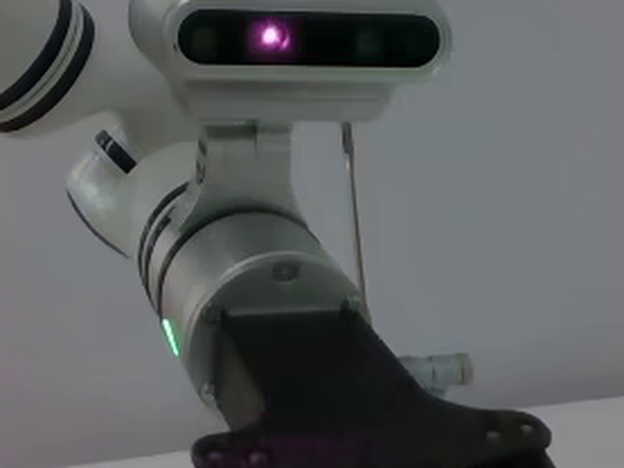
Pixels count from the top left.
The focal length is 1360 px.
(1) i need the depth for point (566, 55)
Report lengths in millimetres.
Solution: 788 millimetres.
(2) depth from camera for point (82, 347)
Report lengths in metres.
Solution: 0.811 metres.
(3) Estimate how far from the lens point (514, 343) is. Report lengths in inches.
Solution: 32.6 inches.
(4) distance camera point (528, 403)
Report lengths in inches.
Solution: 33.1 inches.
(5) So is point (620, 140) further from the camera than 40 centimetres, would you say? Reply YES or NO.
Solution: YES.
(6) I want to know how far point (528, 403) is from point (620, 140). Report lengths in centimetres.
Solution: 17.1 centimetres.
